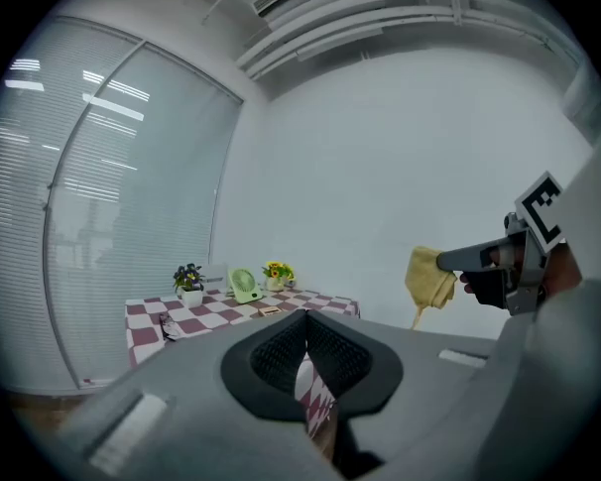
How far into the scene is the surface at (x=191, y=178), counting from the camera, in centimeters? Its depth is about 86.8cm.
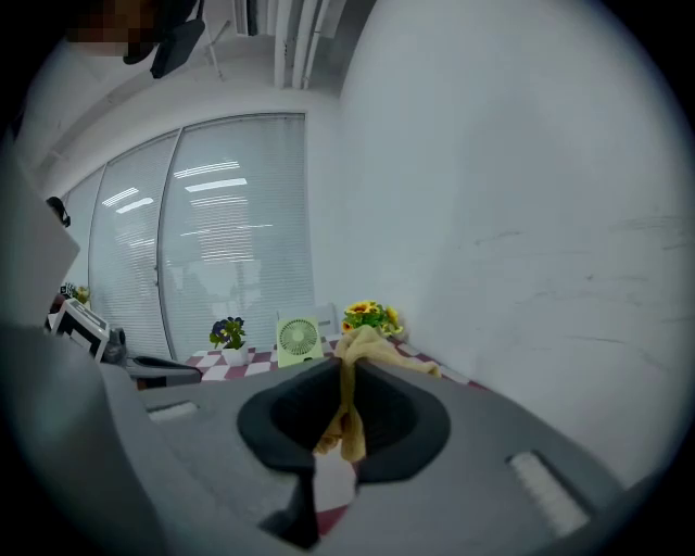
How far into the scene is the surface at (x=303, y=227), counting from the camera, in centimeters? Its depth is about 101.7cm.
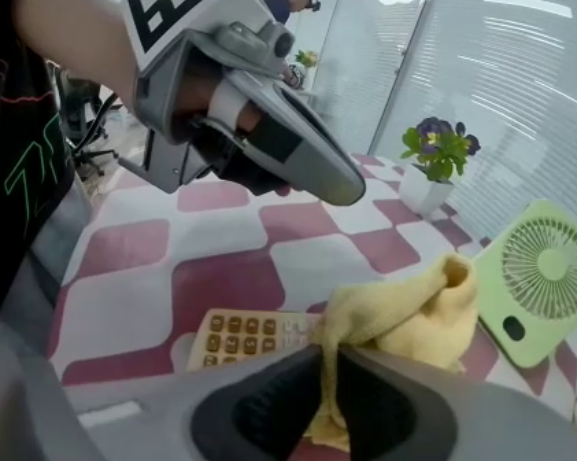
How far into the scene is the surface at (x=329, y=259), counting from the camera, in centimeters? Its depth is about 19.7cm.
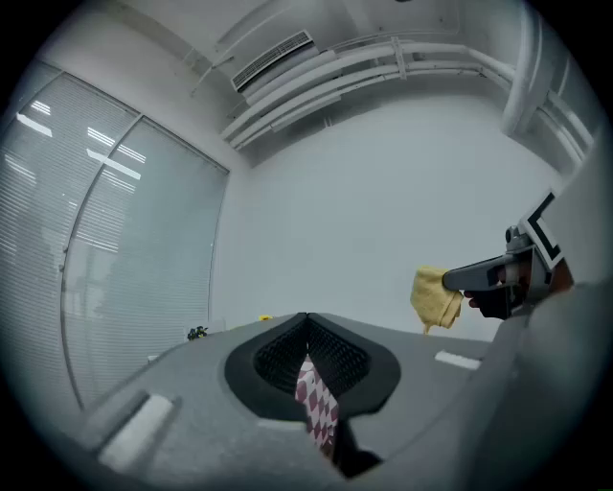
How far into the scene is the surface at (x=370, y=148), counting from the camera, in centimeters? Its depth is about 99.7cm.
